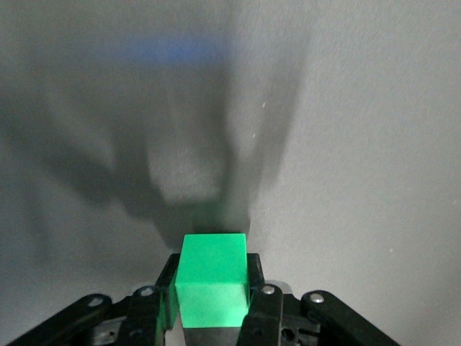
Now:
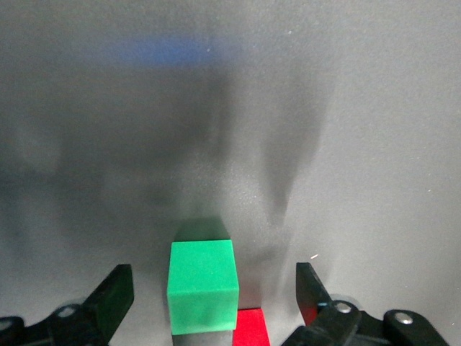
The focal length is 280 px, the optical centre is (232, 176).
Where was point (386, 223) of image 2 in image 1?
[354, 276]
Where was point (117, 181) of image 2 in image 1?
[115, 243]
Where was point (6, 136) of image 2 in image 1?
[26, 212]
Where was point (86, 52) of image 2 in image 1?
[89, 153]
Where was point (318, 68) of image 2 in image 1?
[280, 160]
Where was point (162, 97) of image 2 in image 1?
[150, 183]
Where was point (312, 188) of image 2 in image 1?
[283, 249]
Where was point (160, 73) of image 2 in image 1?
[148, 167]
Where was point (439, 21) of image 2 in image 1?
[382, 124]
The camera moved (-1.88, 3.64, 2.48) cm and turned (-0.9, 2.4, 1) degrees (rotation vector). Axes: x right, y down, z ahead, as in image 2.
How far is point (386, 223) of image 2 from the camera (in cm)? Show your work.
Same point in image 1: (354, 276)
Lens distortion: small
Corrected for the turn = (354, 276) rotated by (0.9, -2.4, -1) degrees = (341, 267)
Parallax in x = 341 − 386 = -45 px
Pixels from centre = 341 − 232 = 109 px
Depth = (focal length × move right − pixels from centre × move ahead) / parallax = (280 × (-1.88) − 109 × 2.48) / (-45) = (-526.4 − 270.32) / (-45) = -796.72 / (-45) = 17.7 cm
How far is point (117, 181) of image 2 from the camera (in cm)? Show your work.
Same point in image 1: (115, 243)
Lens distortion: small
Corrected for the turn = (115, 243) rotated by (0.9, -2.4, -1) degrees = (103, 242)
Parallax in y = 242 − 181 = 61 px
Pixels from centre = 242 − 176 = 66 px
Depth = (focal length × move down − pixels from centre × move ahead) / parallax = (280 × 3.64 − 66 × 2.48) / 61 = (1019.2 − 163.68) / 61 = 855.52 / 61 = 14.0 cm
